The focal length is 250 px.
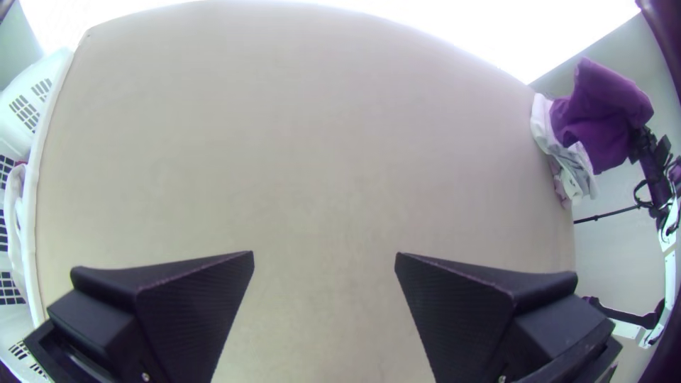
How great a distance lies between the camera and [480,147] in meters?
0.339

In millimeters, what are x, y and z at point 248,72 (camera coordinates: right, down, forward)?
(-86, -143, 248)

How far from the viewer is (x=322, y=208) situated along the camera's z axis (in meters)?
0.239

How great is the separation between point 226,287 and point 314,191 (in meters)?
0.166

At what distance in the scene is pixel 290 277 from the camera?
21.6 cm

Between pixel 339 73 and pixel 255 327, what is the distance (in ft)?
0.988

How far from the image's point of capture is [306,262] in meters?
0.223

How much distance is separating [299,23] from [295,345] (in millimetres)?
401

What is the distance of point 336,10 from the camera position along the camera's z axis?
0.316 metres

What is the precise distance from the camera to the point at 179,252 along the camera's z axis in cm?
19.1

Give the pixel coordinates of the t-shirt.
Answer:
(603, 116)

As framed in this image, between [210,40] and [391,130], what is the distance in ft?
0.857

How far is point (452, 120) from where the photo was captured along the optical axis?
0.329m

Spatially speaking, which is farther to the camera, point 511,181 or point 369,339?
point 511,181

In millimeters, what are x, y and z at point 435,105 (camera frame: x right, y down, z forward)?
(169, -138, 324)

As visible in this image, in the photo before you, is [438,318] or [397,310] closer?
[438,318]

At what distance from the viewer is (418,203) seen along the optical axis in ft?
0.900
